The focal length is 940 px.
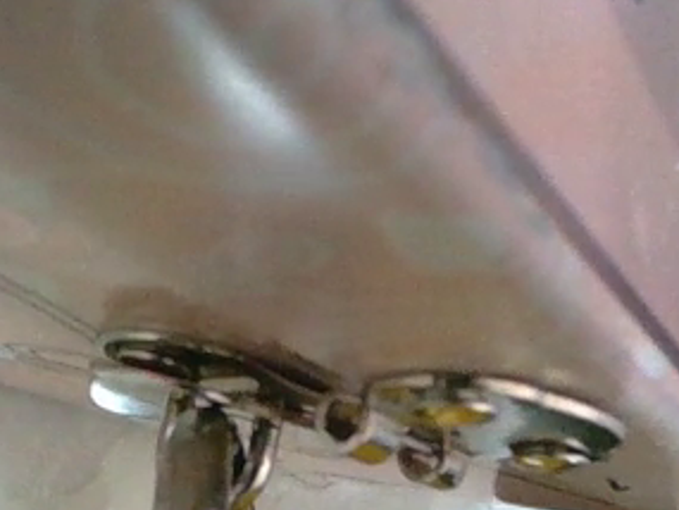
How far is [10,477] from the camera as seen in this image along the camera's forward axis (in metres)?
0.124

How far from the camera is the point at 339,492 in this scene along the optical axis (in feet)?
0.674

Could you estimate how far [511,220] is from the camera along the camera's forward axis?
47mm

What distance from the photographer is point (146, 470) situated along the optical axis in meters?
0.149

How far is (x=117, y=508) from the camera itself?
0.143m
